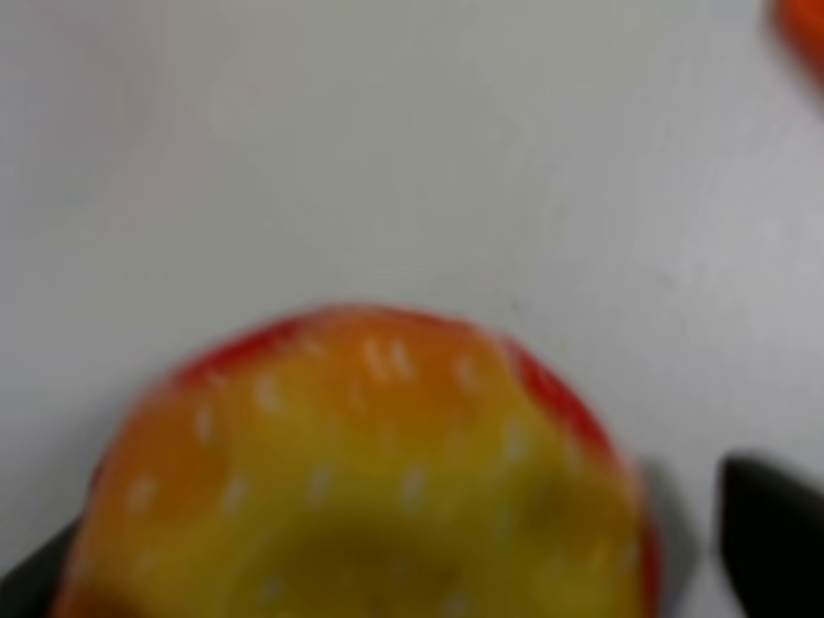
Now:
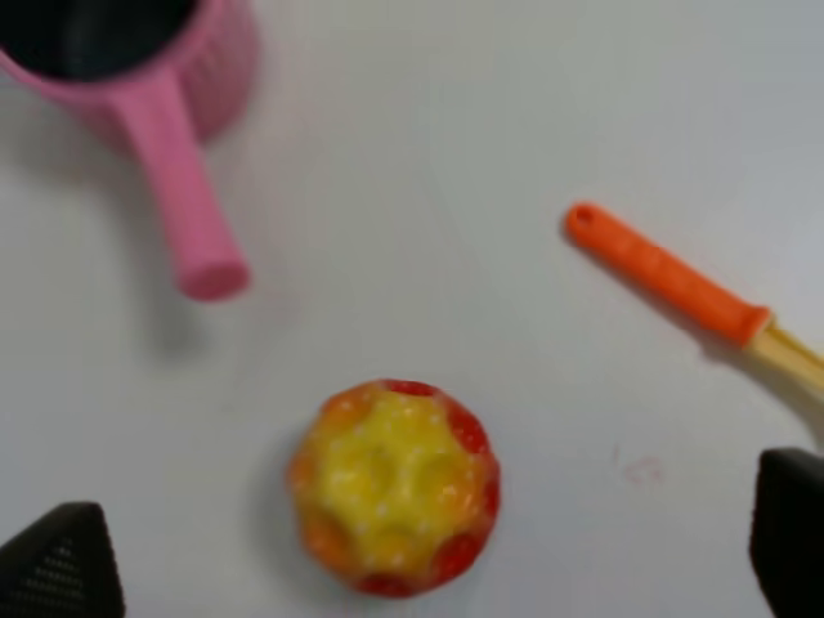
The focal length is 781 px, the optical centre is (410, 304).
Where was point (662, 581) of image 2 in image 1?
out of view
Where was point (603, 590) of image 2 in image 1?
out of view
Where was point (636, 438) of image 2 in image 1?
out of view
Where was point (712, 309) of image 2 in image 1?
out of view
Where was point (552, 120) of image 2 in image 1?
out of view
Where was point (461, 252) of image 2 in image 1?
[563, 34]
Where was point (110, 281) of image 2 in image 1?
out of view
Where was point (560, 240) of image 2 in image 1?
[764, 36]
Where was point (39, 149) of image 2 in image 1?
out of view
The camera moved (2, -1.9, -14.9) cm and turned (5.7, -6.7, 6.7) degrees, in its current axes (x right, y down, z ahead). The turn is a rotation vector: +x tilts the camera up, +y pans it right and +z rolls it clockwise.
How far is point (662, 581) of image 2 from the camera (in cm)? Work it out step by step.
Match in image 1: out of view, so can't triangulate
Depth ≈ 26.1 cm
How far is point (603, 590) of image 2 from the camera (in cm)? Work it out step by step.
Match in image 1: out of view, so can't triangulate
Depth ≈ 26.2 cm
